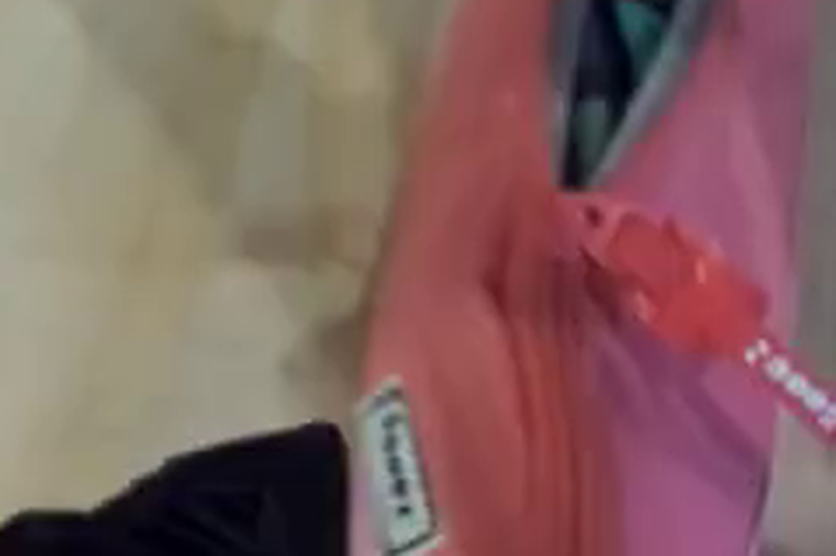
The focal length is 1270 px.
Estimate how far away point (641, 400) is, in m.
0.218
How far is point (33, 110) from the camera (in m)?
0.341
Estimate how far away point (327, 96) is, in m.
0.346
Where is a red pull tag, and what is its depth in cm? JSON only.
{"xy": [690, 298], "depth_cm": 22.1}
